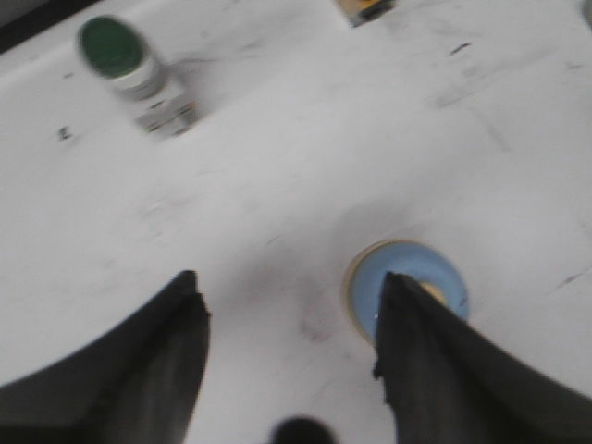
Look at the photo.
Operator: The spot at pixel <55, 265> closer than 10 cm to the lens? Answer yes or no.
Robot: No
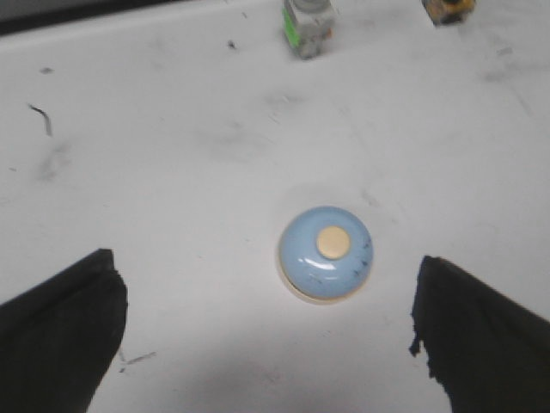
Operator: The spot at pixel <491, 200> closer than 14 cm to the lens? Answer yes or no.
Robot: No
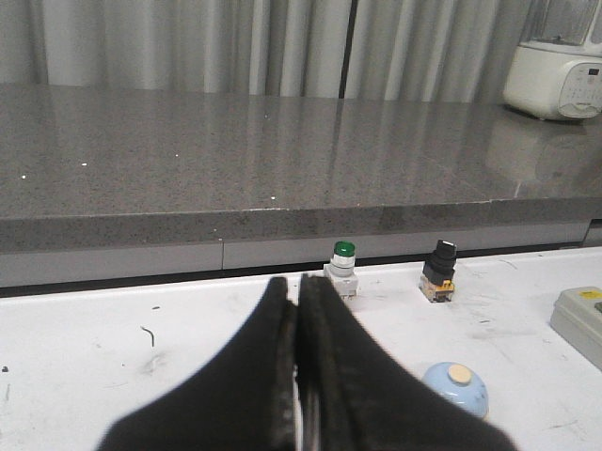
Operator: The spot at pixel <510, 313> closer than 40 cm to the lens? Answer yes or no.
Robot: No
